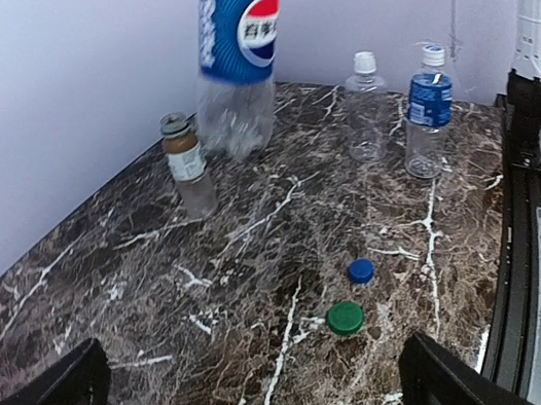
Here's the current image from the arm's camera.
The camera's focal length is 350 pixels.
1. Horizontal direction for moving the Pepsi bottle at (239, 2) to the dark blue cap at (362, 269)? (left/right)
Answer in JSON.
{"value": "right"}
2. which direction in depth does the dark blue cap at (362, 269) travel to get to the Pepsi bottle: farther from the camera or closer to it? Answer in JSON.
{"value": "closer"}
